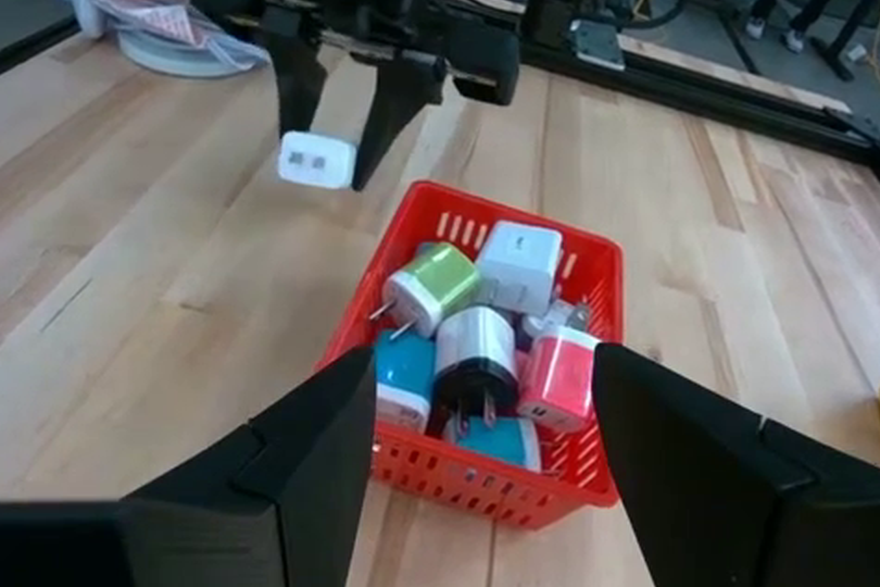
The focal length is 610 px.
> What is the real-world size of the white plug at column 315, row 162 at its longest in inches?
Around 1.6 inches, longest side.
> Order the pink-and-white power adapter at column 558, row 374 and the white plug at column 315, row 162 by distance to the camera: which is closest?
The pink-and-white power adapter is nearer the lens.
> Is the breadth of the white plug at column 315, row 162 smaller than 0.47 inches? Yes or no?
No.
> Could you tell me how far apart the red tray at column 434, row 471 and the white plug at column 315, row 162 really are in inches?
Around 7.2 inches, point to point.
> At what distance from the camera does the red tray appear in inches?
Around 8.7 inches.
